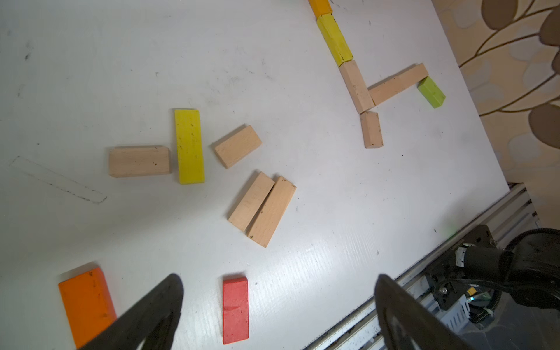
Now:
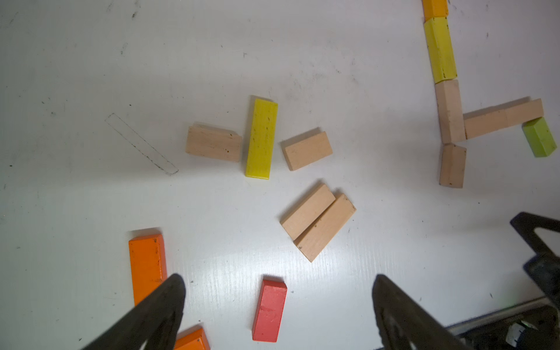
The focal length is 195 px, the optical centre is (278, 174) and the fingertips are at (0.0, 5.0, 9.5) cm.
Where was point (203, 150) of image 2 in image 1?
[128, 169]
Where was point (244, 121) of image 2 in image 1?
[169, 133]
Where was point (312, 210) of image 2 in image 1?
[254, 199]
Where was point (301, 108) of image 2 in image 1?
[224, 110]
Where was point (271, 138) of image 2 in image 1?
[199, 142]
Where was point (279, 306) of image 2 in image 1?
[244, 300]
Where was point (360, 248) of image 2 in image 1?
[311, 221]
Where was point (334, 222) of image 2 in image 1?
[279, 204]
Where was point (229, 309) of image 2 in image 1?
[193, 322]
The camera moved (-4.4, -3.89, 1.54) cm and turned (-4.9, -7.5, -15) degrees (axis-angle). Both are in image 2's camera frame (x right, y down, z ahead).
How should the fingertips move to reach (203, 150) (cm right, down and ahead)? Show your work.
In image 1: (128, 169)
Lens distortion: small
Without the rotation = (128, 169) rotated by (4.9, 7.5, 15) degrees = (171, 121)
Parallax in x = 171 − 203 = -32 px
Pixels from centre = 171 − 278 = -107 px
Depth = (focal length × move right − pixels from centre × move ahead) ÷ parallax = (195 × (-4.4) − (-107) × 1.54) ÷ (-32) = (-858 − (-164.78)) ÷ (-32) = -693.22 ÷ (-32) = 21.7 cm
Right of the camera ≈ -8.4 cm
Down from the camera ≈ -2.4 cm
From the fingertips = (right, down, depth) − fingertips = (-8.4, -2.4, 21.7) − (0.0, 5.0, 9.5) = (-8.4, -7.4, 12.2) cm
Would closing now pinch that exact spot? no
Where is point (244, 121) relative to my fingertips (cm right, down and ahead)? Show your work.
In image 1: (169, 133)
Lens distortion: small
Without the rotation = (169, 133) rotated by (4.9, 7.5, 15) degrees = (213, 95)
Parallax in x = 213 − 244 = -31 px
Pixels from centre = 213 − 278 = -65 px
Depth = (focal length × move right − pixels from centre × move ahead) ÷ parallax = (195 × (-4.4) − (-65) × 1.54) ÷ (-31) = (-858 − (-100.1)) ÷ (-31) = -757.9 ÷ (-31) = 24.4 cm
Right of the camera ≈ -4.2 cm
Down from the camera ≈ -6.2 cm
From the fingertips = (right, down, depth) − fingertips = (-4.2, -6.2, 24.4) − (0.0, 5.0, 9.5) = (-4.2, -11.2, 14.9) cm
Would closing now pinch that exact spot? no
